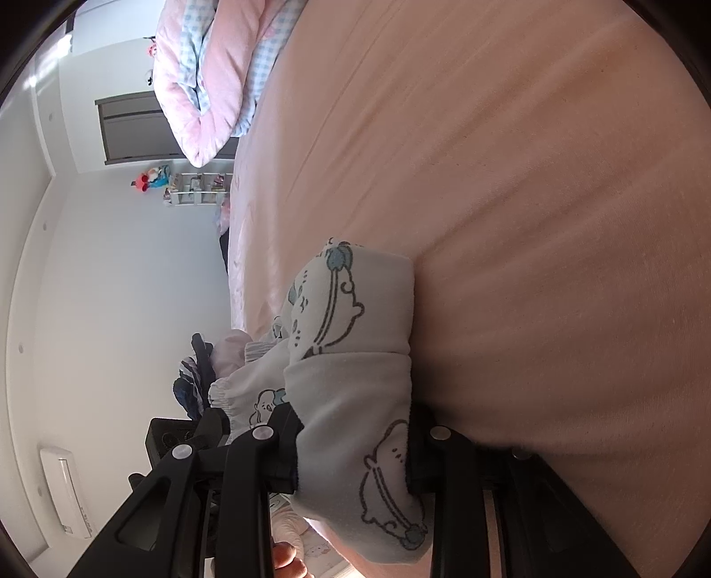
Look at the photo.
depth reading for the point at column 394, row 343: 8.3 centimetres
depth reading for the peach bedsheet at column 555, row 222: 4.8 centimetres
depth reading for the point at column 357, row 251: 8.3 centimetres
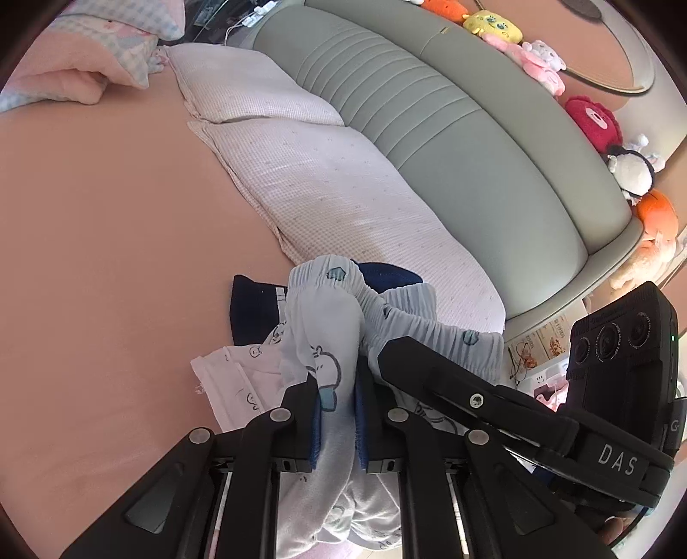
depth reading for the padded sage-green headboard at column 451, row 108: 48.0 centimetres
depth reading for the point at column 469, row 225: 53.1 centimetres
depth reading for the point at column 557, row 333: 52.8 centimetres
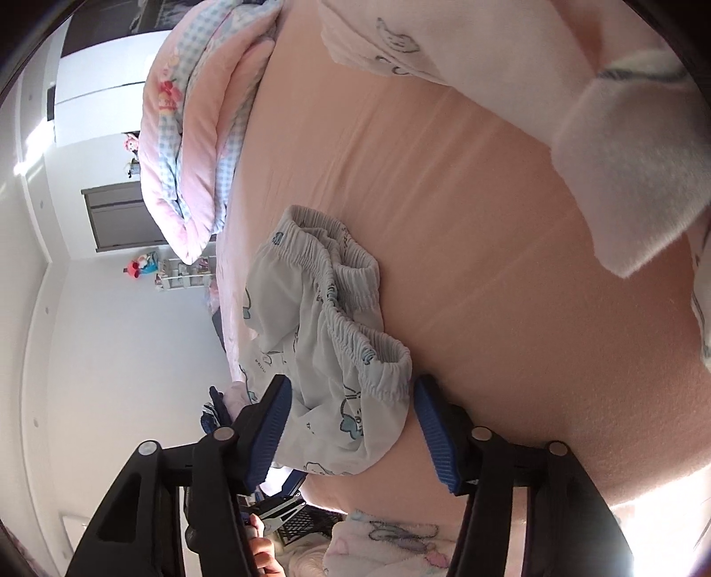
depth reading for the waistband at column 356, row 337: 11.5 centimetres
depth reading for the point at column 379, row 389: 11.0 centimetres
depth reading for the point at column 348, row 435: 13.8 centimetres
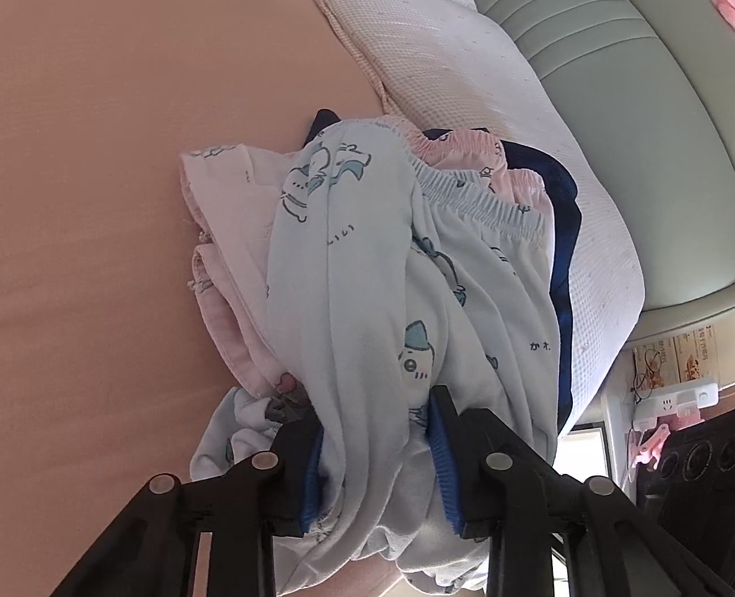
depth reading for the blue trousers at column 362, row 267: 10.3 centimetres
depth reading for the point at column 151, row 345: 12.8 centimetres
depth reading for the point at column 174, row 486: 6.3 centimetres
